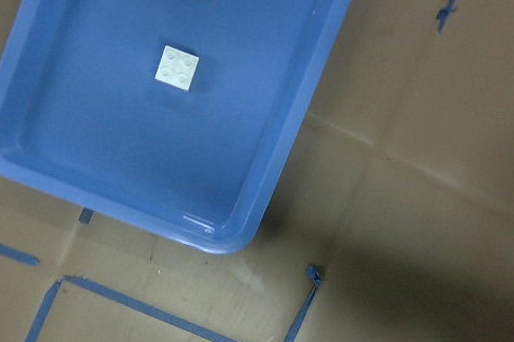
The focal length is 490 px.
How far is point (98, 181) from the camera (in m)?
0.475
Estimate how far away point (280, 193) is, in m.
0.495
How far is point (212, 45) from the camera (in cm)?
46.9
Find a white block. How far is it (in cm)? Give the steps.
Location: (176, 69)
Opposite edges: (160, 62), (194, 74)
Span in the image = √((194 − 160)² + (74 − 62)²) = 36 px
Real span ≈ 3.4 cm
Depth = focal length × real span ÷ span in the image = 490 × 3.4 ÷ 36 = 46.3 cm
